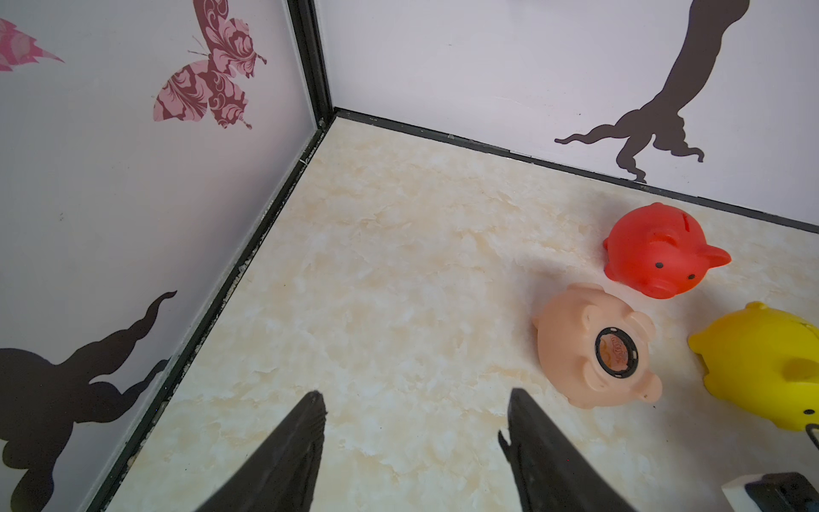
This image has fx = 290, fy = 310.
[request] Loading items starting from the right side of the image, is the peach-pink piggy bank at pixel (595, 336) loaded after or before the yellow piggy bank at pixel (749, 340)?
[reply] after
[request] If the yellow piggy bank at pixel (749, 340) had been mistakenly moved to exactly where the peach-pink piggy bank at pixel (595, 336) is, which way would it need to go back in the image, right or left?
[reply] right
